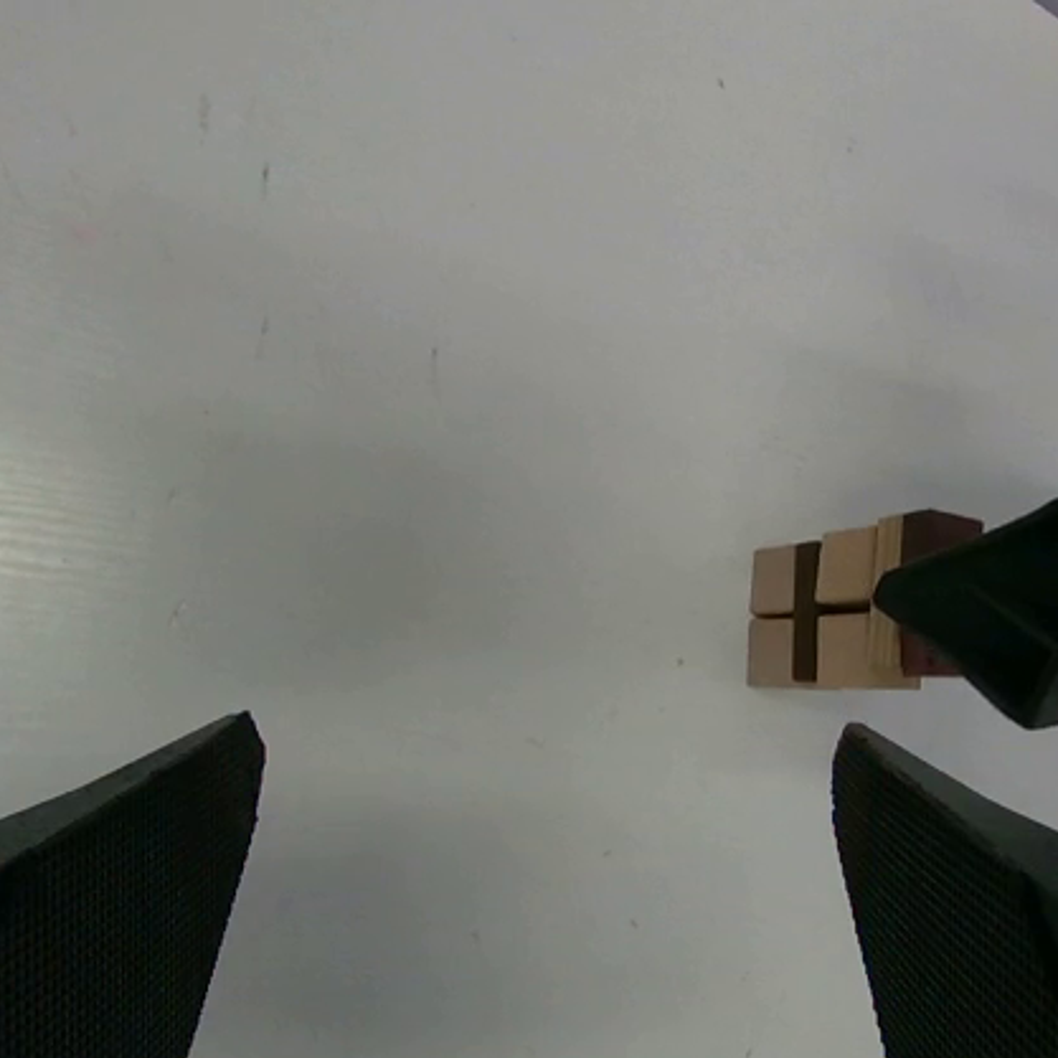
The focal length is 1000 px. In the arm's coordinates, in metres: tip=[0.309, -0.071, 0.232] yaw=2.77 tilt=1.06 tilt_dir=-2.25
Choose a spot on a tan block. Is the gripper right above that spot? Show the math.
Tan block: at (846, 584)
Spot straight below the gripper: (256, 719)
Gap right in the picture ~ 0.215 m
Gap up in the picture ~ 0.056 m
Picture right, in the arm's axes = (cos(yaw), sin(yaw)) = (cos(2.77), sin(2.77)) = (-0.932, 0.363)
Picture up, in the arm's axes = (-sin(yaw), cos(yaw)) = (-0.363, -0.932)
Move = gap right * picture right + gap up * picture up = 0.215 * (-0.932, 0.363) + 0.056 * (-0.363, -0.932) = (-0.221, 0.026) m
New position = tip + move = (0.309, -0.071) + (-0.221, 0.026) = (0.088, -0.045) m
Distance to move = sqrt((-0.221)**2 + 0.026**2) = 0.223 m
Lined up (within 0.02 m)? 0.223 >= 0.02, so no
